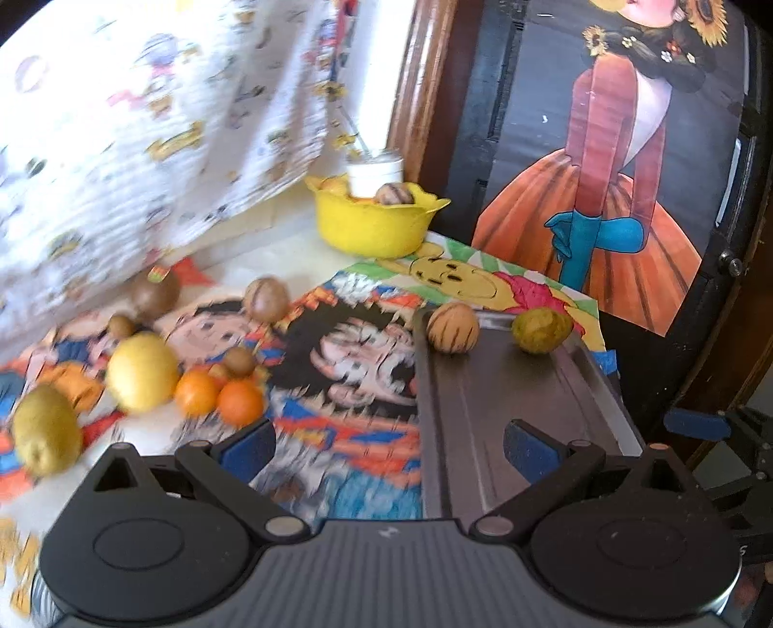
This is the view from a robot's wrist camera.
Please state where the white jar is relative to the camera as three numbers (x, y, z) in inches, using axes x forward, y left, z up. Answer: (17.9, 1.1, 8.7)
